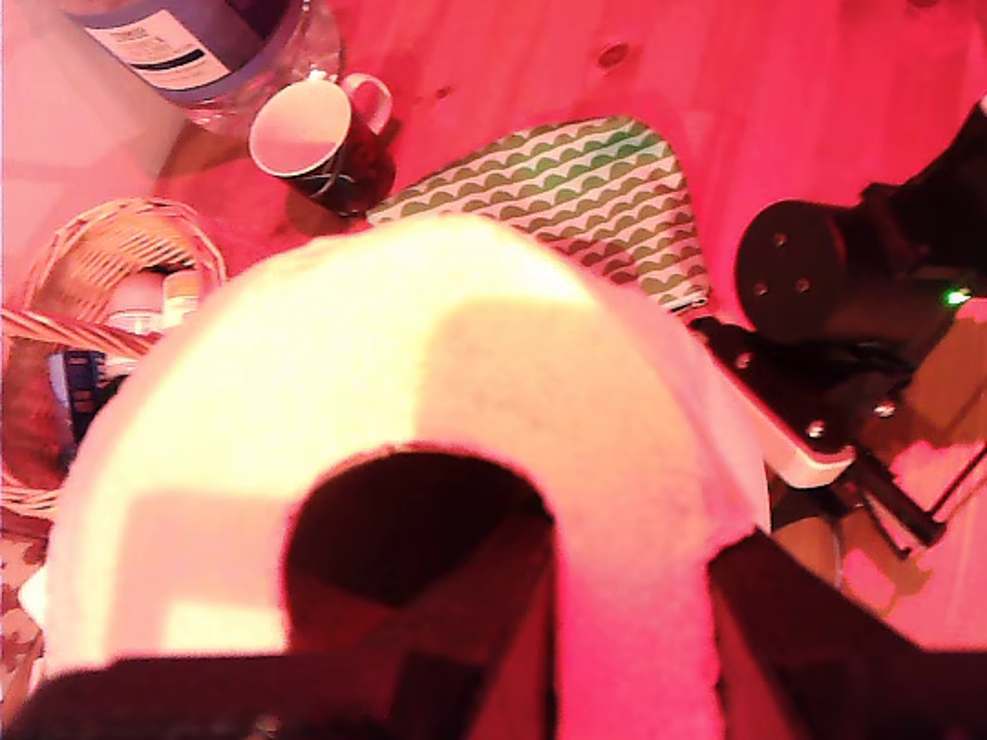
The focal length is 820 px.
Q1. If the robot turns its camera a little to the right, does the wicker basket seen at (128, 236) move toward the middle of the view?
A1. No.

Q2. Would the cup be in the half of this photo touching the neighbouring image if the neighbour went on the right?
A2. No.

